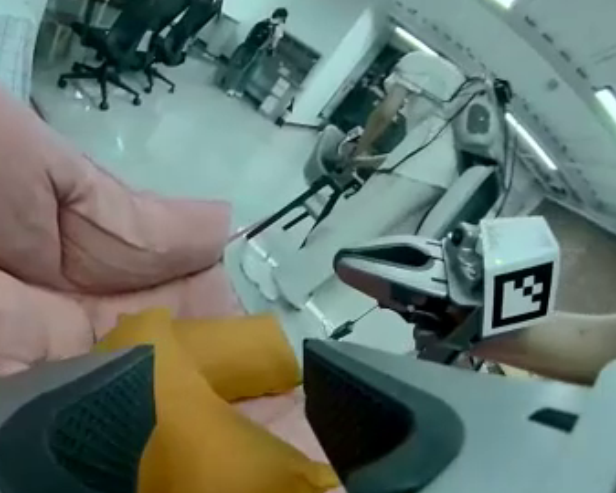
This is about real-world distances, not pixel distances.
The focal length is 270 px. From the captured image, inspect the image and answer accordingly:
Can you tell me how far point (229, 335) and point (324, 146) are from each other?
114.7 centimetres

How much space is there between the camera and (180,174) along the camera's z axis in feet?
5.26

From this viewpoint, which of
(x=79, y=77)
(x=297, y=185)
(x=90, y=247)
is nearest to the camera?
(x=90, y=247)

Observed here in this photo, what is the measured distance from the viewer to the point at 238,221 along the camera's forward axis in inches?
68.85

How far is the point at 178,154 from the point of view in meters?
1.72

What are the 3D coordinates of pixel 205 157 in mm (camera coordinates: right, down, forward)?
(-781, -697, 1967)

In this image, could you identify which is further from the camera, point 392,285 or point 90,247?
point 90,247

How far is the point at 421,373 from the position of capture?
2.69 inches

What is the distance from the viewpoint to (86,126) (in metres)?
1.20

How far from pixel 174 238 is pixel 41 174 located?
0.890ft

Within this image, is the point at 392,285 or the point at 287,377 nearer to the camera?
the point at 392,285

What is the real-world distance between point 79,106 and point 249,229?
1.42 meters

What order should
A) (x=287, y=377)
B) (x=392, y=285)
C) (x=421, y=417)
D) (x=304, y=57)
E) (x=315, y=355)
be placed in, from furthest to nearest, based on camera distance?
(x=304, y=57) > (x=287, y=377) > (x=392, y=285) > (x=315, y=355) > (x=421, y=417)

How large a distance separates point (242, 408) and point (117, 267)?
0.35 metres

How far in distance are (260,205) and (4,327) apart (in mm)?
1950

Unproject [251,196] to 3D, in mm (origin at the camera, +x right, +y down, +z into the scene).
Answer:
(-430, -390, 2076)

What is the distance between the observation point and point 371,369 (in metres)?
0.07

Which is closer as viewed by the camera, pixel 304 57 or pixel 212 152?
pixel 212 152

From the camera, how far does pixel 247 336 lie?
0.49 meters

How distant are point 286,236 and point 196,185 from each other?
2.329ft

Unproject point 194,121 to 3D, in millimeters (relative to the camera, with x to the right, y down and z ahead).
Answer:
(-1002, -1159, 2209)

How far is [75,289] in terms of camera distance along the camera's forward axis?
0.35 m

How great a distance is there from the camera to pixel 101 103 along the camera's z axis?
1.36m
